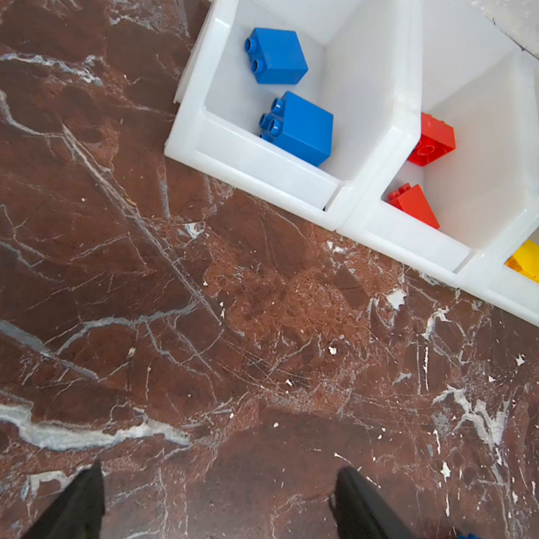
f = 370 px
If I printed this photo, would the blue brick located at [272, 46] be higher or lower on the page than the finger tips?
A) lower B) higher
B
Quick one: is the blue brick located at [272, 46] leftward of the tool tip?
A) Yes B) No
B
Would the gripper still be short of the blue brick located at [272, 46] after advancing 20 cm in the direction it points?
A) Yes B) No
A
